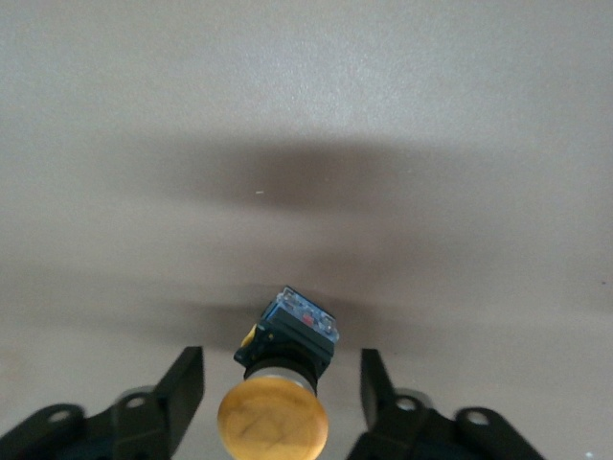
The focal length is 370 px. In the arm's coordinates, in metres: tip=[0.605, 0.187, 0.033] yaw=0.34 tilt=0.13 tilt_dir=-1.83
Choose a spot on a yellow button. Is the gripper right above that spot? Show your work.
Yellow button: at (273, 418)
Spot straight below the gripper: (284, 366)
Gap right in the picture: about 0.002 m
Gap up in the picture: about 0.006 m (measured in the arm's xy plane; from this camera angle, the point appears below the landing spot)
Picture right, in the arm's axes = (cos(yaw), sin(yaw)) = (cos(0.34), sin(0.34)) = (0.943, 0.333)
Picture up, in the arm's axes = (-sin(yaw), cos(yaw)) = (-0.333, 0.943)
Move = gap right * picture right + gap up * picture up = 0.002 * (0.943, 0.333) + 0.006 * (-0.333, 0.943) = (0.000, 0.006) m
Goal = tip + move = (0.605, 0.187) + (0.000, 0.006) = (0.605, 0.193) m
Length of the move = sqrt(0.000^2 + 0.006^2) = 0.006 m
Lined up (within 0.02 m)? 0.006 < 0.02, so yes
